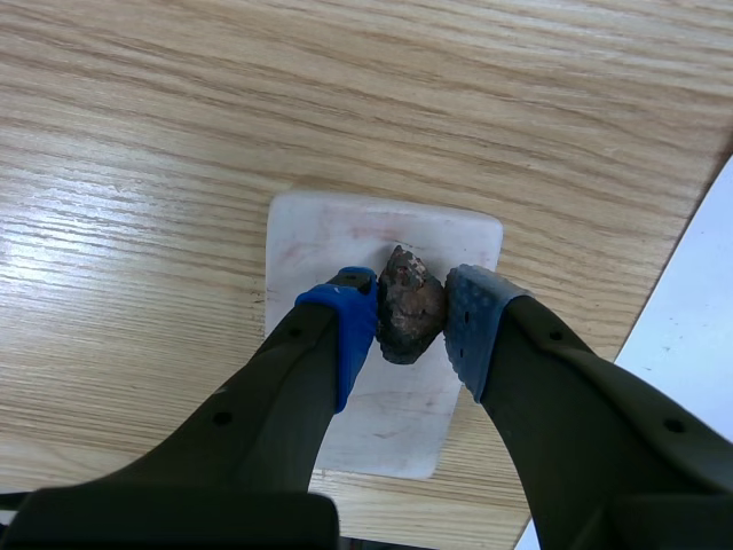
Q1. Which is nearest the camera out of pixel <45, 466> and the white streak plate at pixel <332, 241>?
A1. the white streak plate at pixel <332, 241>

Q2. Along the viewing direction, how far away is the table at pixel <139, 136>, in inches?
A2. 4.8 in

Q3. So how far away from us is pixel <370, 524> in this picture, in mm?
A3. 200 mm

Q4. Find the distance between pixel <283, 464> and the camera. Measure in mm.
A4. 84 mm

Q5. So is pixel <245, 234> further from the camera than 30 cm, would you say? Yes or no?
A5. no

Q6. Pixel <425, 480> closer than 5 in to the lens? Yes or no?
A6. no

